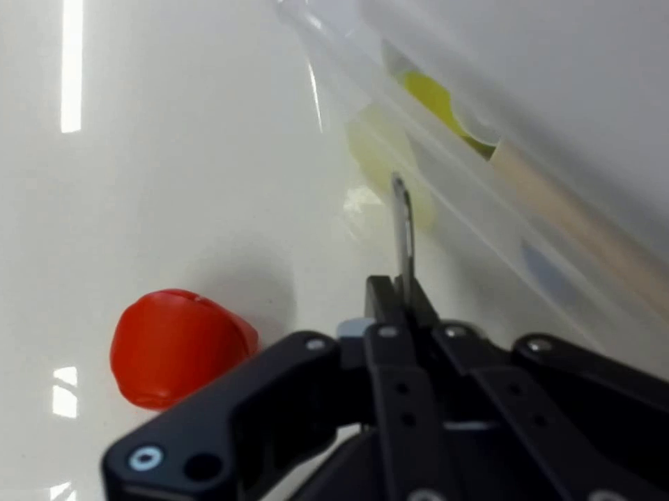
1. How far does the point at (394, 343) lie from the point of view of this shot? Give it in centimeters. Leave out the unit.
12.3
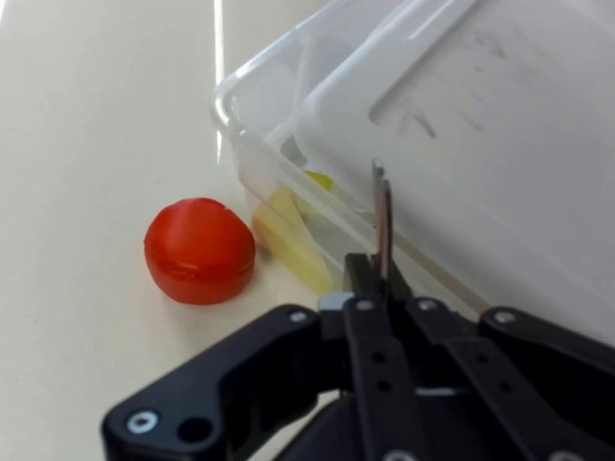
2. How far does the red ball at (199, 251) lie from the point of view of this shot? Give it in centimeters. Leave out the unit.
23.0
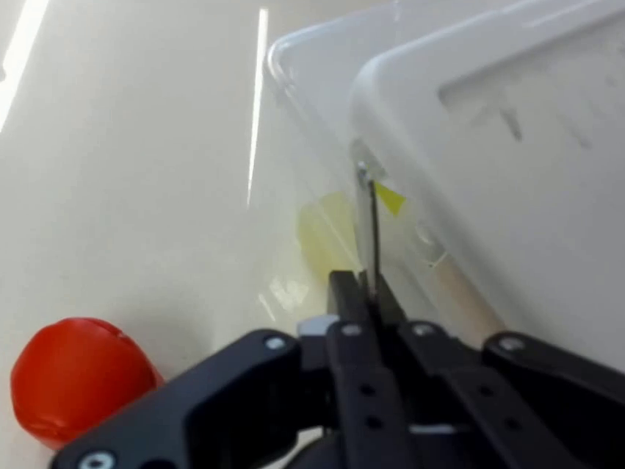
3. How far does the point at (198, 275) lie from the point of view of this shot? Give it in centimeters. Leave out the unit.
27.0
